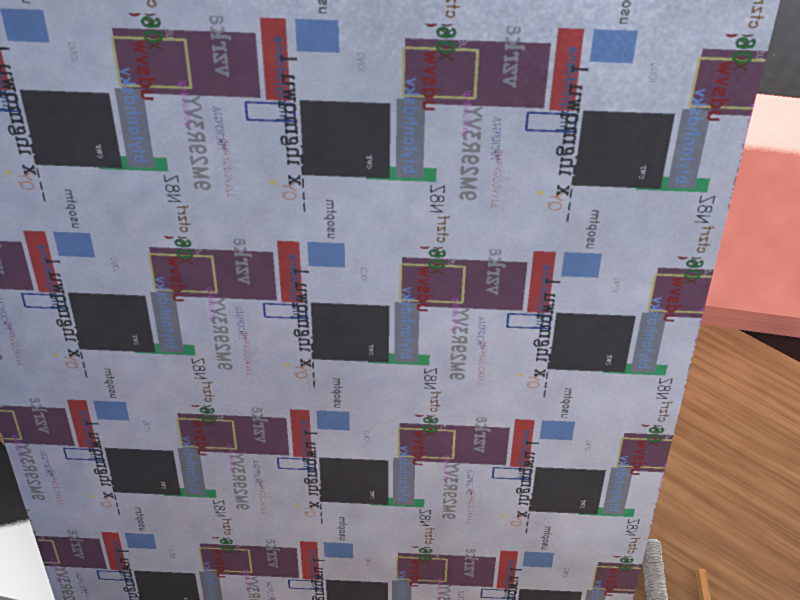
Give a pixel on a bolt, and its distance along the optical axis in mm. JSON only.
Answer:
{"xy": [654, 571], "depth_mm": 466}

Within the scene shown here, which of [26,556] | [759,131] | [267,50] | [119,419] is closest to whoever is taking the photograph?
[267,50]

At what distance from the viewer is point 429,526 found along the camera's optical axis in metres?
0.399

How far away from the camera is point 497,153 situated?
297mm

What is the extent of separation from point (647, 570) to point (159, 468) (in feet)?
0.618

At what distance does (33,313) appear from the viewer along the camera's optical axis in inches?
13.44

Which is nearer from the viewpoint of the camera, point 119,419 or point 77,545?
point 119,419

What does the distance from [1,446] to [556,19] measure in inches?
13.21

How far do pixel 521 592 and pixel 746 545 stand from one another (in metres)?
0.112

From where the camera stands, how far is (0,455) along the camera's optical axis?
1.689 ft

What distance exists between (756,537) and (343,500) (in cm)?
18.4

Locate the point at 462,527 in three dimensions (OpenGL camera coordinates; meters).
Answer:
(0.019, -0.071, -0.398)

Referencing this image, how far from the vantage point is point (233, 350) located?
34.8 cm

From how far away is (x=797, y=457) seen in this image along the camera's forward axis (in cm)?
51.7

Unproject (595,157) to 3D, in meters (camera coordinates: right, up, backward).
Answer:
(0.045, 0.033, -0.296)

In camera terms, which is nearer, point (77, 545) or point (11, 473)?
point (77, 545)

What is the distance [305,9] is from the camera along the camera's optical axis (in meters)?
0.273

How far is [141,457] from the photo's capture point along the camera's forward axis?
15.04 inches
